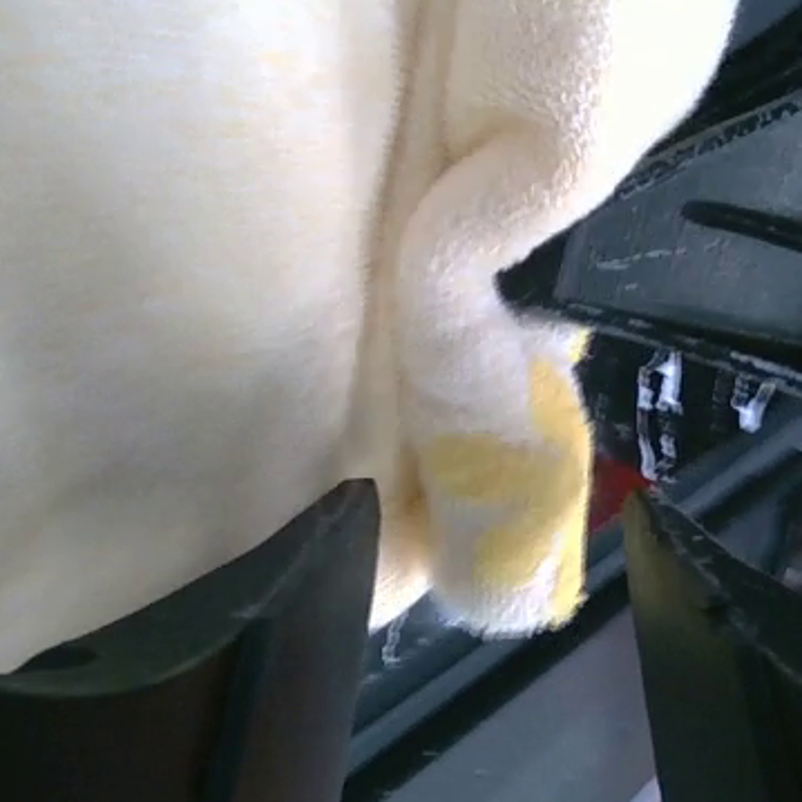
From the wrist camera view, is the towel at 182,144 on the gripper's left side? Yes or no? yes
I want to know how far the towel at 182,144 is from the camera. I need it in centimeters. Roughly is fine. 12 cm
